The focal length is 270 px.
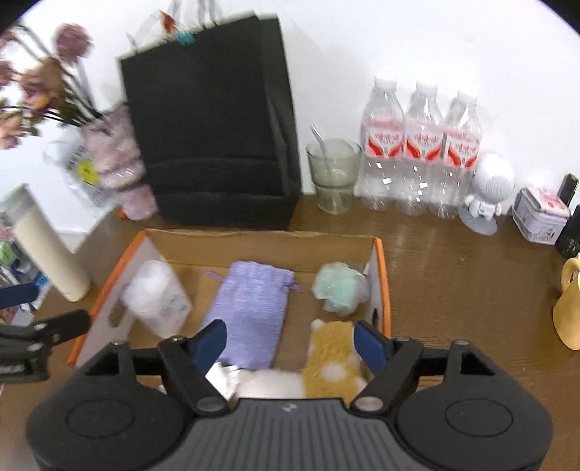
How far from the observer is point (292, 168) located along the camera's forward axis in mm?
398

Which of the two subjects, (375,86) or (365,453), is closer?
(365,453)

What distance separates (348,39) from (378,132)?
0.152m

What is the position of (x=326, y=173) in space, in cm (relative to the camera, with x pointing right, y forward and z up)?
(5.2, 39.0, 13.2)

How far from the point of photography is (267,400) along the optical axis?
0.058 meters

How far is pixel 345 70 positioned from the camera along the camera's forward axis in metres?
0.322

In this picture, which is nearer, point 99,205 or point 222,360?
point 222,360

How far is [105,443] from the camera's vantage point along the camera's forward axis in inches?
1.37

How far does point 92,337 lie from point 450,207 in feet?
1.909

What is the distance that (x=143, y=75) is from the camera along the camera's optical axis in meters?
0.279

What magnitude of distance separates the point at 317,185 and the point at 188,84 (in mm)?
252

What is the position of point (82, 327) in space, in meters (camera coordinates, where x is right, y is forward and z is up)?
(-0.151, 0.147, -0.048)

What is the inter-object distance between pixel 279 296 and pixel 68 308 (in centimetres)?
39.2

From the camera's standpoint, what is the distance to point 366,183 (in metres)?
0.421

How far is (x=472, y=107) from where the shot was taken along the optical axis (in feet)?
0.923

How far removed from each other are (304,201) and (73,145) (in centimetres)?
53.7

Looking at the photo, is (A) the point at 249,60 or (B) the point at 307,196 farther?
(B) the point at 307,196

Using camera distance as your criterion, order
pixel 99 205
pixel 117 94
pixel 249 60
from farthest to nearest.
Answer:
1. pixel 99 205
2. pixel 117 94
3. pixel 249 60

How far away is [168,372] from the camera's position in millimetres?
71

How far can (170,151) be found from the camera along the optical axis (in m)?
0.367

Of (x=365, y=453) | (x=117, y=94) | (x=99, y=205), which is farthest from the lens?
(x=99, y=205)

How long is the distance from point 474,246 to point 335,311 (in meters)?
0.278

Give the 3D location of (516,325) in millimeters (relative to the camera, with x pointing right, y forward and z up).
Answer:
(307, 268, -88)
